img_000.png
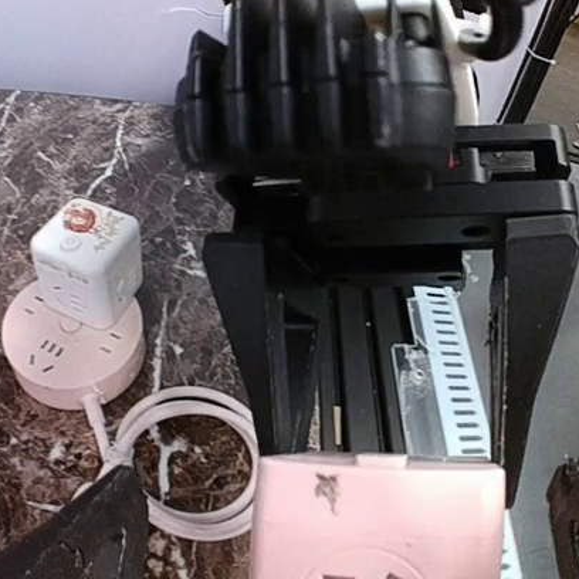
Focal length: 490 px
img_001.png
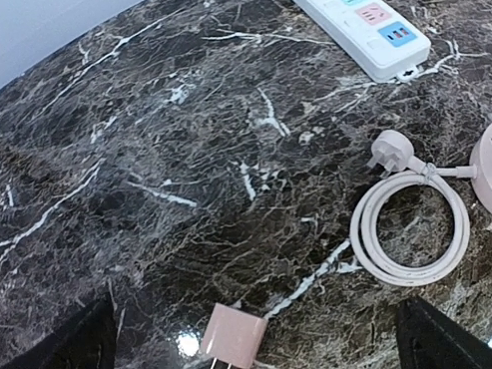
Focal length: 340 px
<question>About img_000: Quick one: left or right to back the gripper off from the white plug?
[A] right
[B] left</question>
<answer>A</answer>
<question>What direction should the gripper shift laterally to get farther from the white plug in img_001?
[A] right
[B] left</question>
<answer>B</answer>
